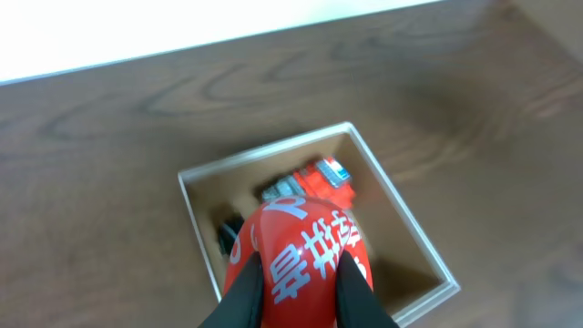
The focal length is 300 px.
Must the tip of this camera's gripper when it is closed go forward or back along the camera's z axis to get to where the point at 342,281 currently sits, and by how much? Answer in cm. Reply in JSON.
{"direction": "back", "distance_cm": 2.0}

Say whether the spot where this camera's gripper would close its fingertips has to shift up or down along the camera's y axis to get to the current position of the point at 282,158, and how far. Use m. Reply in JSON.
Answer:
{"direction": "up", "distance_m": 0.041}

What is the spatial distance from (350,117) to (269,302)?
40.7 centimetres

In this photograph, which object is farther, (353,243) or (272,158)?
(272,158)

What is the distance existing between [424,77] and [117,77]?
502mm

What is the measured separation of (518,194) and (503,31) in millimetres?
417

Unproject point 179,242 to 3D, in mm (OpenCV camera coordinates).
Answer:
(-127, 87, 329)

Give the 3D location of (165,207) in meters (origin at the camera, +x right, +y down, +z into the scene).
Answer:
(-0.151, 0.050, 0.346)

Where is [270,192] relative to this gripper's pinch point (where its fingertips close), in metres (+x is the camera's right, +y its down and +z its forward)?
(-0.024, -0.004, 0.220)

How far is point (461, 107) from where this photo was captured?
0.505 m

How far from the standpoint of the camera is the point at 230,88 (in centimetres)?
44.7

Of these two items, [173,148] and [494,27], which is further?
[494,27]

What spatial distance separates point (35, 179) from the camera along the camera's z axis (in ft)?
1.111

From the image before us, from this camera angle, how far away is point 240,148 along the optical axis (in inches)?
15.78

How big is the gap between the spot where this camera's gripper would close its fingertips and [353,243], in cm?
2.2

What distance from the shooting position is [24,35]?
35.5 centimetres

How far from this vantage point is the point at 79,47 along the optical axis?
0.397 m

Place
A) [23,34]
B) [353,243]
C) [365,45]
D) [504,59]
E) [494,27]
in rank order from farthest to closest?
1. [494,27]
2. [504,59]
3. [365,45]
4. [23,34]
5. [353,243]

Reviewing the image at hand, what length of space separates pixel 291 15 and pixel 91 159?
387 millimetres

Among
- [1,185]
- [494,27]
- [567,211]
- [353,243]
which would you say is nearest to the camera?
[353,243]

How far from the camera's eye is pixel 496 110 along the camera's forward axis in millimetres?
515

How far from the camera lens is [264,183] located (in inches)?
13.79

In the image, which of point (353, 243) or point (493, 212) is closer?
point (353, 243)

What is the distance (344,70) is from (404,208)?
305 millimetres

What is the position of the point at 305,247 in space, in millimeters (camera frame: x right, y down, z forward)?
(3, 23, 82)

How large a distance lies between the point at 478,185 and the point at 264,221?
0.439 metres

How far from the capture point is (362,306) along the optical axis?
0.203ft
